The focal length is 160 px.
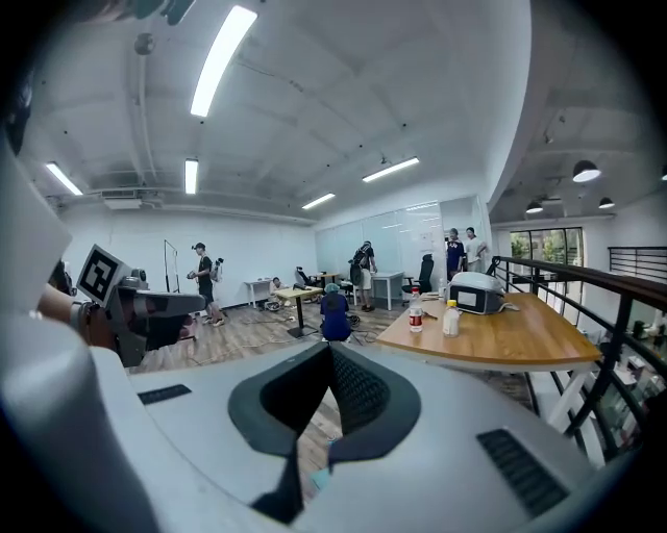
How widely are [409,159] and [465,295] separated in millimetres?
2659

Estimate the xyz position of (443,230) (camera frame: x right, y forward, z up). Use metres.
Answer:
(2.569, 3.146, 0.793)

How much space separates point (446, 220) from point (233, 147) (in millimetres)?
5018

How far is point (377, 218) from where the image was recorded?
4262 millimetres

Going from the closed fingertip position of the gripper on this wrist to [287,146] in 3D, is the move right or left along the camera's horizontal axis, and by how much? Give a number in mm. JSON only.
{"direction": "left", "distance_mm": 978}

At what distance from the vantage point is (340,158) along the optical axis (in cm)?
356.2

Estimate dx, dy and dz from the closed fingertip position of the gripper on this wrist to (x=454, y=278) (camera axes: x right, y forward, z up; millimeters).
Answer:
(812, 770, -36)

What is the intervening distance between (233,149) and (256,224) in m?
2.396

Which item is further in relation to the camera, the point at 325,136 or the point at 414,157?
the point at 325,136

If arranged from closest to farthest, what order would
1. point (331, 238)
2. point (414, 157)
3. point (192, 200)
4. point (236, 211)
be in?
point (414, 157), point (192, 200), point (236, 211), point (331, 238)

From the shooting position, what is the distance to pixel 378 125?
7.995 feet

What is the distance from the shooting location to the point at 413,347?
1.956 feet

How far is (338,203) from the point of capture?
16.911 ft

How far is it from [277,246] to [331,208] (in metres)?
2.285

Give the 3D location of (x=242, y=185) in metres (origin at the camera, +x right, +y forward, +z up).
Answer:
(-2.608, 3.953, 2.312)

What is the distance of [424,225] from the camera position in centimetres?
342.4

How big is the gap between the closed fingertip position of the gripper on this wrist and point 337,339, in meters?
1.948

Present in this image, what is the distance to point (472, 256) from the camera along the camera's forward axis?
109.44 inches

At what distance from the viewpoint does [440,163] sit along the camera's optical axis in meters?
2.887

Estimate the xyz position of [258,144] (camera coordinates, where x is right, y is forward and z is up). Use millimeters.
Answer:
(-1554, 2701, 2585)

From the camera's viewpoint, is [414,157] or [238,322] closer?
[414,157]

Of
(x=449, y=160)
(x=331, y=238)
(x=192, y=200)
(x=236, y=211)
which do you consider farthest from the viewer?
(x=331, y=238)

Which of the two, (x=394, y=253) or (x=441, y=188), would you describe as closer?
(x=441, y=188)

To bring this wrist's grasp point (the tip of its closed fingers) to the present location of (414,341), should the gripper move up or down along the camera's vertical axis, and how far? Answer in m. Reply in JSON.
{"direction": "down", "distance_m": 0.300}

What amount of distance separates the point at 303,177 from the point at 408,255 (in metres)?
3.669

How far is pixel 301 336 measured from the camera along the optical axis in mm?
2321

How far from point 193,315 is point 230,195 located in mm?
3381
